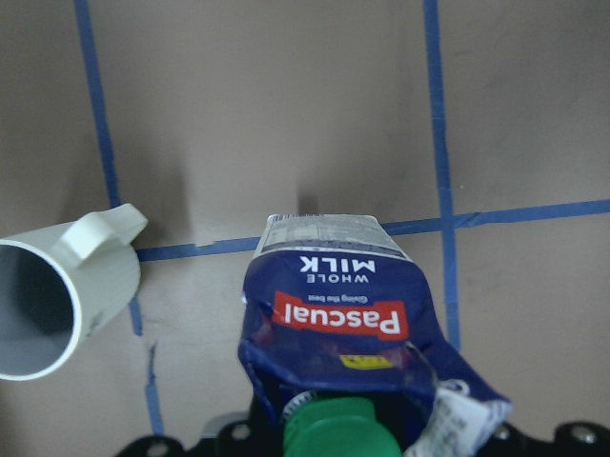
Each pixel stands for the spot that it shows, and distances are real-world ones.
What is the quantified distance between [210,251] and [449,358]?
0.783 ft

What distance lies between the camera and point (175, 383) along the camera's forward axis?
0.355m

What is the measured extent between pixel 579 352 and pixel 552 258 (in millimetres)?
82

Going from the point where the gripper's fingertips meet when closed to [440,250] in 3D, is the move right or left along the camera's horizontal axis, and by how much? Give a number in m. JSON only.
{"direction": "right", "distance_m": 0.088}

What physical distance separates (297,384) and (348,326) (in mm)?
34

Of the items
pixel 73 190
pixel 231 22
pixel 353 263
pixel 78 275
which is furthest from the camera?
pixel 73 190

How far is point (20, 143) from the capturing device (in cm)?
32.4

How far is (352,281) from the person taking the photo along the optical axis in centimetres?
17.1

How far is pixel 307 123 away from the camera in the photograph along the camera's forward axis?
0.320 meters

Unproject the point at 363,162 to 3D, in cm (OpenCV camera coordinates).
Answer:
(3.9, -4.7, 32.4)

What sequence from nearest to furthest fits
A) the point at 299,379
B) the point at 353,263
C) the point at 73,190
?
the point at 299,379, the point at 353,263, the point at 73,190

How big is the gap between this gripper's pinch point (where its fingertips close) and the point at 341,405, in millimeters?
45

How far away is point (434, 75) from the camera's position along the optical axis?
12.33 inches

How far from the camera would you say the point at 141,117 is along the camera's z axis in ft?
1.050

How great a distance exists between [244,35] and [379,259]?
0.206 metres

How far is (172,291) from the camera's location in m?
0.343

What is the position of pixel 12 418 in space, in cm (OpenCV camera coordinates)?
(-24.7, 16.0, 36.2)

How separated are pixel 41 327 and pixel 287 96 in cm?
24.0

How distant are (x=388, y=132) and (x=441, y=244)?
93 mm

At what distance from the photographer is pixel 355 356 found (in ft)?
0.432

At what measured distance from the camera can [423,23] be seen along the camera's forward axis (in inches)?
12.09

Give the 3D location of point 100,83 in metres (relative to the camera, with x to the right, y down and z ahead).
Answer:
(-0.151, -0.103, 0.316)

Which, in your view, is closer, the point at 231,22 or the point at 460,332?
the point at 231,22

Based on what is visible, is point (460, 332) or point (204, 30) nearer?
point (204, 30)

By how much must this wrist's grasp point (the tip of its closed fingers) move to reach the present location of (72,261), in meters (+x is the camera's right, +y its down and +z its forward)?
(-0.150, -0.039, 0.097)

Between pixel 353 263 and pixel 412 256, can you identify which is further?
pixel 412 256

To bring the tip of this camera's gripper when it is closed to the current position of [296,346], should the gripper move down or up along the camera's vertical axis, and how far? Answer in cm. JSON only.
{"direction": "up", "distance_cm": 2.4}
